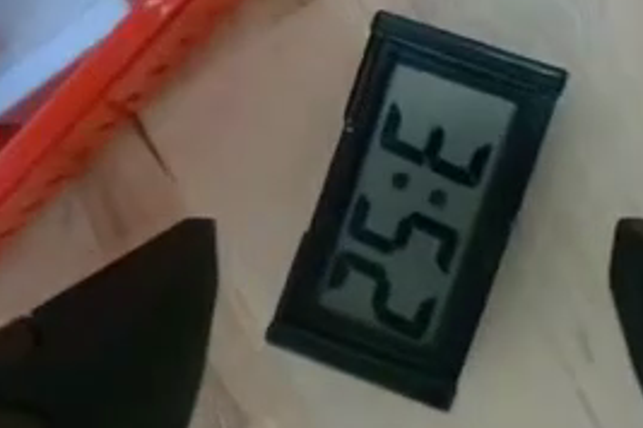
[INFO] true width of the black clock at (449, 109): 3 cm
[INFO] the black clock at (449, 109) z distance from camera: 14 cm
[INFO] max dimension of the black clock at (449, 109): 6 cm
